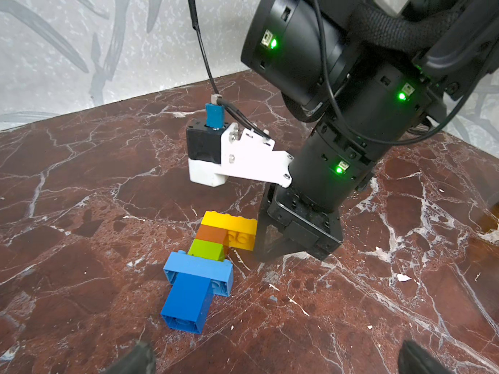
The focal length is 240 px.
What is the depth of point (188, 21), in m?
0.52
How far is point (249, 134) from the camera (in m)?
0.21
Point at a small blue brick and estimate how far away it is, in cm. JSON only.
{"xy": [181, 263], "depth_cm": 23.9}
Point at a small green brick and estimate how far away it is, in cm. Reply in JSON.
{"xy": [208, 249], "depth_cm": 25.4}
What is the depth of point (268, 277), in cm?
27.5
